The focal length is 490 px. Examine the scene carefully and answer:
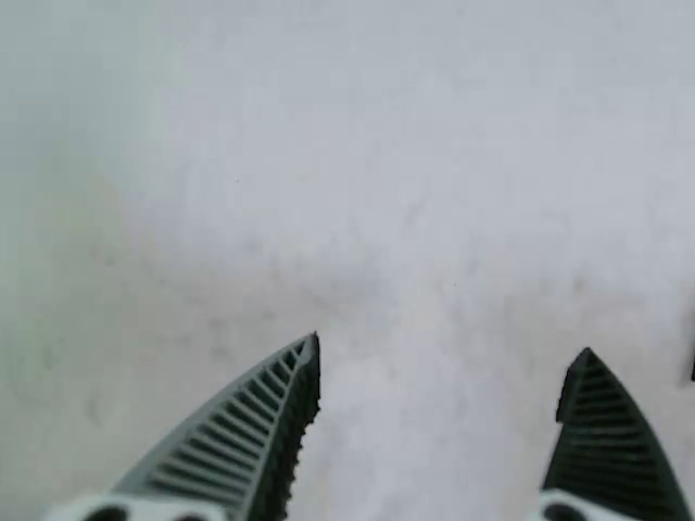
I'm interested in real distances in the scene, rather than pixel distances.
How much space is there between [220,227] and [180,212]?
0.017 meters

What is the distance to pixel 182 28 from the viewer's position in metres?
0.218

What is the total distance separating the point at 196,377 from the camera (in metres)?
0.180

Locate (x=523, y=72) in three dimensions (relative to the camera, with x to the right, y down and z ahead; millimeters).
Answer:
(76, -81, 214)

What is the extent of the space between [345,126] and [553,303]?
4.30 inches

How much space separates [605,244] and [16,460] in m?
0.233

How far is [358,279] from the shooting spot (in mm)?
190

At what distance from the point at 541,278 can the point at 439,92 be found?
0.089 meters

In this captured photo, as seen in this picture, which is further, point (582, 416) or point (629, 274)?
point (629, 274)

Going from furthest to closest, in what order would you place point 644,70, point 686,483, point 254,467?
1. point 644,70
2. point 686,483
3. point 254,467

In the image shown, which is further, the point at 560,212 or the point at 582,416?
the point at 560,212

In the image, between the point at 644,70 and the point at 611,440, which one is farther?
the point at 644,70

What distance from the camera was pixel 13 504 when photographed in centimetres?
16.9

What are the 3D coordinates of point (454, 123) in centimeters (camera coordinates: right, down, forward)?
(4.5, -5.8, 20.7)

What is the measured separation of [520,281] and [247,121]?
0.129 metres

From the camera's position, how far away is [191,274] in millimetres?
190

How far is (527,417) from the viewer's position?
0.583 feet

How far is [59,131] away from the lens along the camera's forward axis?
8.06 inches

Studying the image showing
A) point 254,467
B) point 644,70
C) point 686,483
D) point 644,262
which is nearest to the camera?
point 254,467

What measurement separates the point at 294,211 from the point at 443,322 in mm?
73

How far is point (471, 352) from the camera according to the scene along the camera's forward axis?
0.602 ft

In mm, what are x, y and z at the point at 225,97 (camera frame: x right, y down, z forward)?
(-52, -69, 209)

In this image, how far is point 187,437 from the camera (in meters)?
0.089
